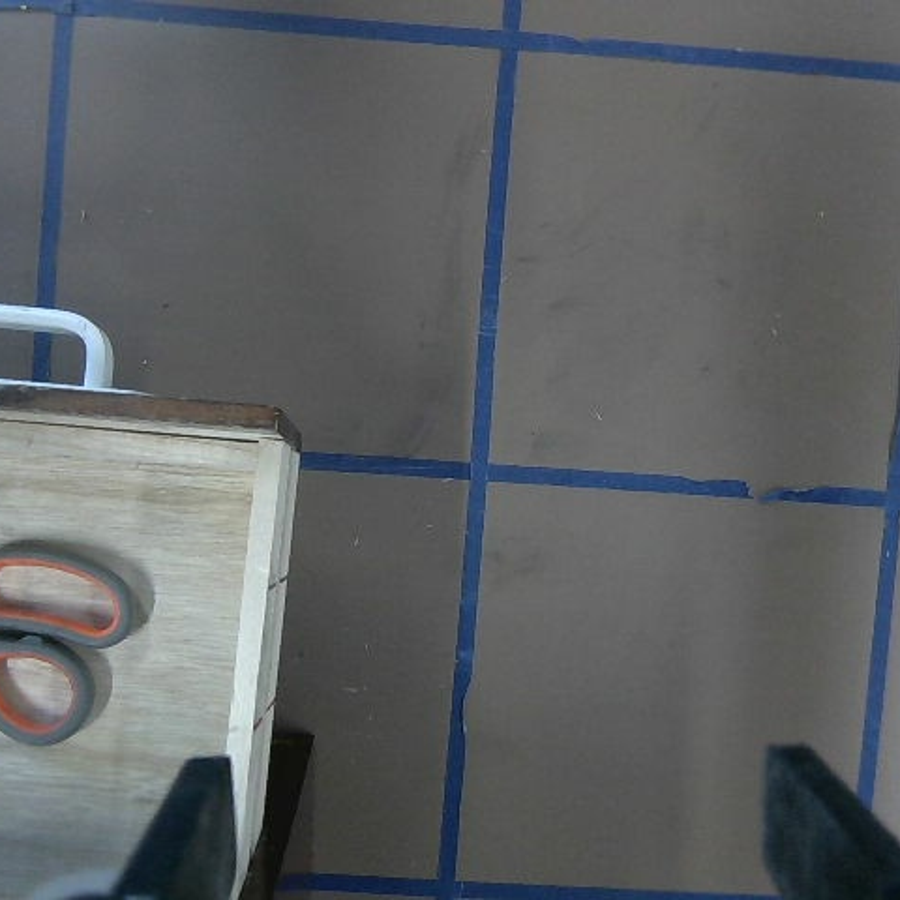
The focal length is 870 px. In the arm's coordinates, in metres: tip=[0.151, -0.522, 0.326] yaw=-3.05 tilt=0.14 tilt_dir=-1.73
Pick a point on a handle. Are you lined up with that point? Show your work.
Handle: pixel (14, 319)
Where the gripper would land: (431, 564)
Gap right in the image ≈ -0.172 m
Gap up in the image ≈ 0.118 m
Image right, in the arm's axes = (cos(yaw), sin(yaw)) = (cos(-3.05), sin(-3.05)) = (-0.996, -0.091)
Image up, in the arm's axes = (-sin(yaw), cos(yaw)) = (0.091, -0.996)
Move = gap right * image right + gap up * image up = -0.172 * (-0.996, -0.091) + 0.118 * (0.091, -0.996) = (0.182, -0.102) m
Target = tip + move = (0.151, -0.522) + (0.182, -0.102) = (0.333, -0.624) m
Distance to move = sqrt(0.182^2 + (-0.102)^2) = 0.209 m
Lined up (within 0.02 m)? 0.209 >= 0.02, so no
